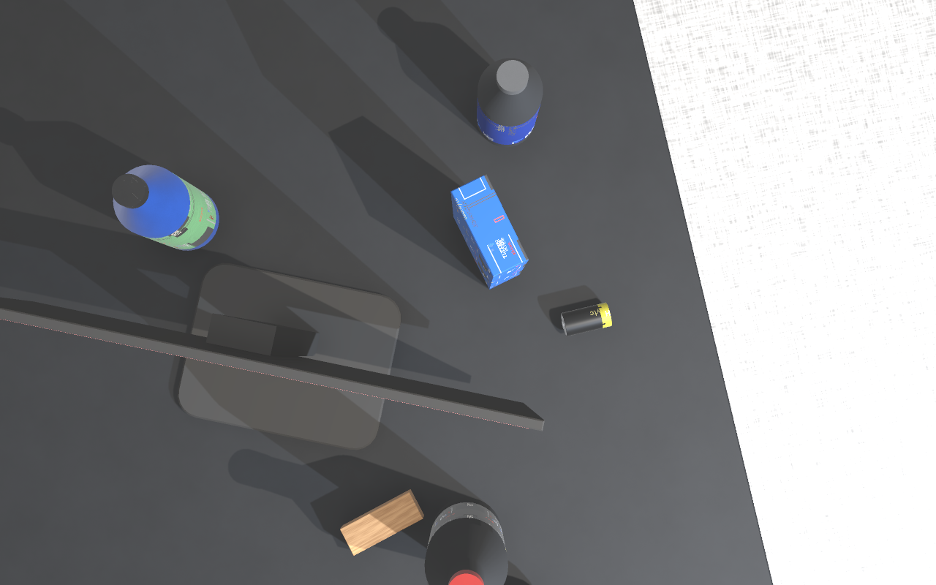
> Say which is more distant from the camera: the battery seen at 586,319 or the surface at 387,379. Reply in plain English.
Looks like the battery seen at 586,319.
> What's the depth of the monitor seen at 277,351 in this frame? Give it in millimeters. Reply in plain English.
The camera is 952 mm from the monitor seen at 277,351.
> How far back from the lens is the bottle seen at 164,208? Give it in millimeters. Reply in plain English.
It's about 1042 mm away.
> What's the z-distance of the box seen at 488,231 from the camera? Give it in millimeters. Reply in plain English.
1019 mm.
> How far back from the lens is the surface at 391,372? Give it in millimeters. Reply in plain English.
The camera is 1201 mm from the surface at 391,372.
